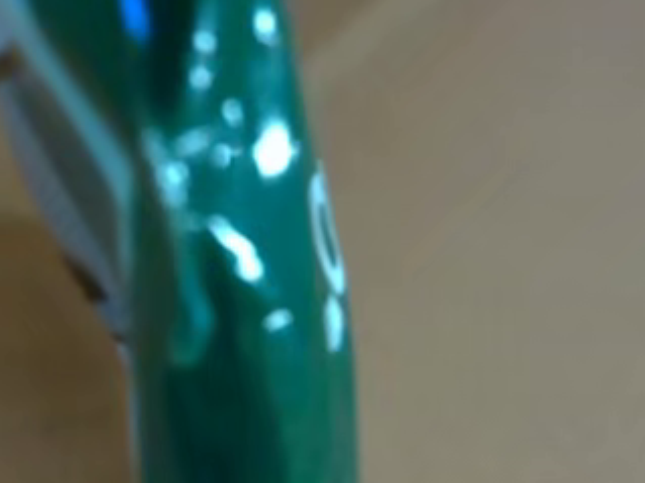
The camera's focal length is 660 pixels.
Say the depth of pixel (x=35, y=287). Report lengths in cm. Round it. 40 cm
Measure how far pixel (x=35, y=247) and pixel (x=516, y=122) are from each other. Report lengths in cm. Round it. 32 cm
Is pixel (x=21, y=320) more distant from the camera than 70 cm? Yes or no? No
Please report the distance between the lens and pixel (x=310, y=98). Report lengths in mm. 445 mm
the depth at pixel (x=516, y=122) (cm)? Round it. 40 cm
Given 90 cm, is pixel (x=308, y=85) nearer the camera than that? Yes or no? Yes
